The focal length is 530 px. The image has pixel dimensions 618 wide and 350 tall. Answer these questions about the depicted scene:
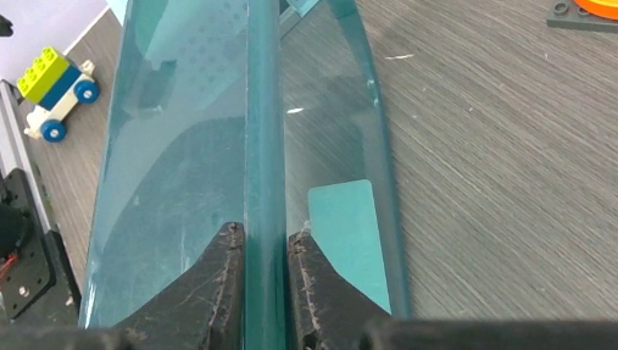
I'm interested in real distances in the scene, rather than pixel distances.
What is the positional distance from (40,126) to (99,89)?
8.3 centimetres

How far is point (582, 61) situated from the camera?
37.1 cm

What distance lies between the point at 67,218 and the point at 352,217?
35.7 centimetres

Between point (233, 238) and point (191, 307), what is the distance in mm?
44

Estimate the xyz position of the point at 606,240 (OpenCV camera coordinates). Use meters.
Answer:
(0.175, 0.039, 0.319)

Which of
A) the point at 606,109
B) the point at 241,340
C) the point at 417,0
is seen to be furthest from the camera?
the point at 417,0

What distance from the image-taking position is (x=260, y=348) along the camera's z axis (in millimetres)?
115

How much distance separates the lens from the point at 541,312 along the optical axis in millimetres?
320

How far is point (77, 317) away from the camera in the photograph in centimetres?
50.1

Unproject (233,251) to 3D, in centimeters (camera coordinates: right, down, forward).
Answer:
(-1.7, 1.7, 11.8)

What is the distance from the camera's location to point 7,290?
55.3 cm

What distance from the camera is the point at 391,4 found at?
473 mm

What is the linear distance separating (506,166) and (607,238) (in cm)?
7.6

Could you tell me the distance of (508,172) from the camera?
0.363 meters

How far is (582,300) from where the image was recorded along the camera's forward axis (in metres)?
0.313

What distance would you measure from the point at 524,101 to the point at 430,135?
68mm

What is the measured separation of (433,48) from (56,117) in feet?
1.494

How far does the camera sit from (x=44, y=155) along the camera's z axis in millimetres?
645

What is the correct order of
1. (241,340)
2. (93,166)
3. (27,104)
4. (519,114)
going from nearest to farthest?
1. (241,340)
2. (519,114)
3. (93,166)
4. (27,104)

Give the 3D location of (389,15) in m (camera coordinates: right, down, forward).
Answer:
(0.070, -0.141, 0.469)

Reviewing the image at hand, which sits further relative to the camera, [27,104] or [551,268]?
[27,104]

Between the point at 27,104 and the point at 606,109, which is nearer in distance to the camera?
the point at 606,109

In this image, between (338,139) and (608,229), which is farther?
(338,139)
